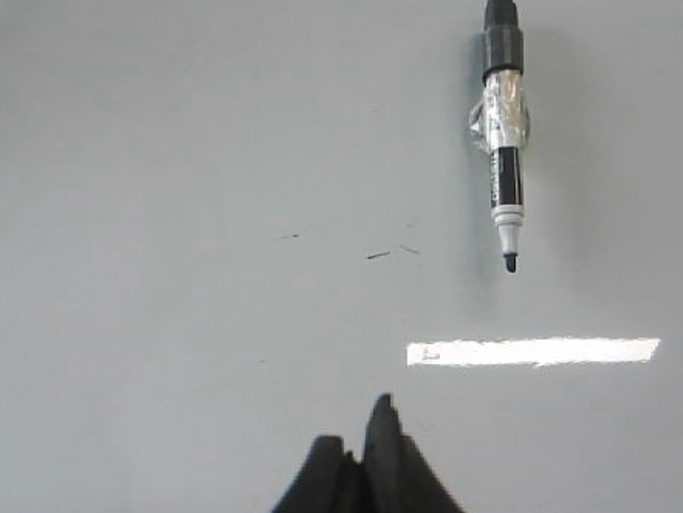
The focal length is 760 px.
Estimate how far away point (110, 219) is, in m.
0.373
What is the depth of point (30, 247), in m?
0.371
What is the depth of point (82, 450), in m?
0.356
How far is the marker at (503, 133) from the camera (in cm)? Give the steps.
Physical span ≈ 2.4 cm
Endpoints: (476, 133), (527, 133)
Span in the image = 527 − 476 = 51 px
Depth = focal length × physical span ÷ span in the image = 760 × 2.4 ÷ 51 = 35.8 cm
